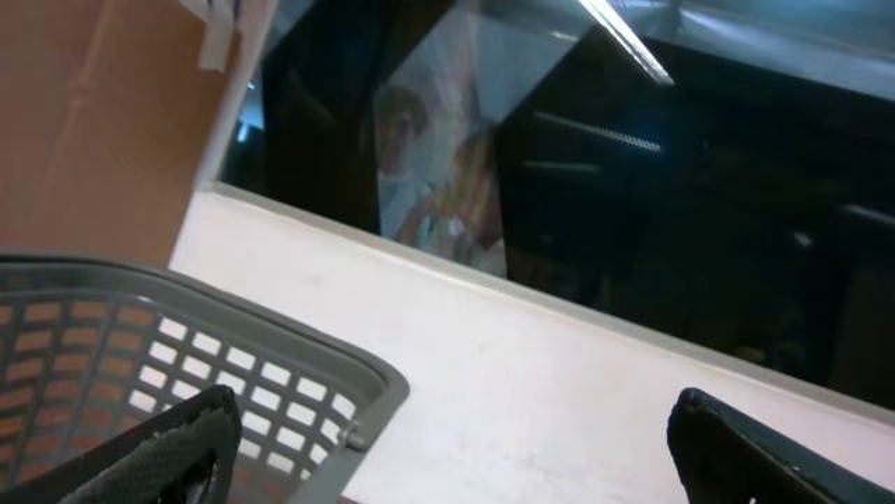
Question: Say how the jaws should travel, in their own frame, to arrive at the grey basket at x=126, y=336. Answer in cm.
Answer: left by 29.3 centimeters, down by 17.5 centimeters, forward by 25.9 centimeters

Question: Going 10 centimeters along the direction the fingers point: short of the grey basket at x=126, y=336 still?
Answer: yes

